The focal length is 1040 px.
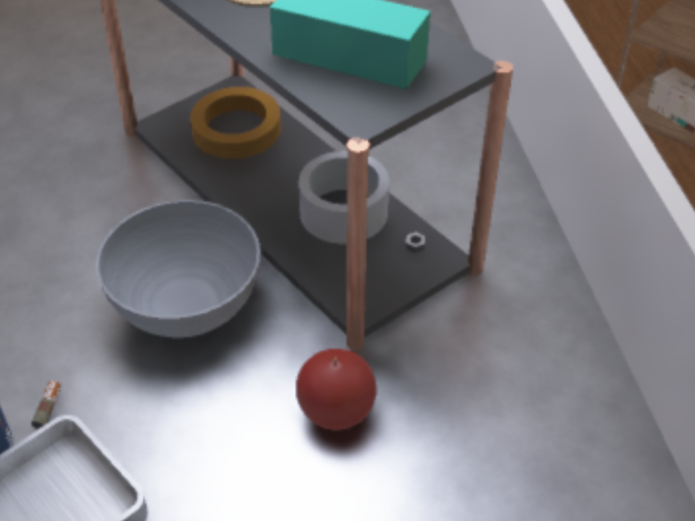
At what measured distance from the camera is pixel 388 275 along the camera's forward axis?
1098 millimetres

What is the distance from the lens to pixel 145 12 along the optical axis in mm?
1470

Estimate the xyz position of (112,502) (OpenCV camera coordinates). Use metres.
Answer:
(-0.211, 0.218, 0.914)

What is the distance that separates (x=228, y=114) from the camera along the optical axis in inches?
50.67

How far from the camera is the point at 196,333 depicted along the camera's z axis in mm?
1014

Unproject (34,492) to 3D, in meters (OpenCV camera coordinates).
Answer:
(-0.285, 0.212, 0.919)

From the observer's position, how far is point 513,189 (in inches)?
47.58

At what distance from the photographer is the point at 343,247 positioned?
44.32 inches

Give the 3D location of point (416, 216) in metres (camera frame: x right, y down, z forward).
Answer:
(0.074, -0.048, 1.160)

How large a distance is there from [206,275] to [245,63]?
25.3cm

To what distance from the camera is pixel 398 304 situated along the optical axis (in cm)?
106.9

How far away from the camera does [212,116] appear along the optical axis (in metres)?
1.278

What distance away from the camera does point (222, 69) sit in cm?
137.3
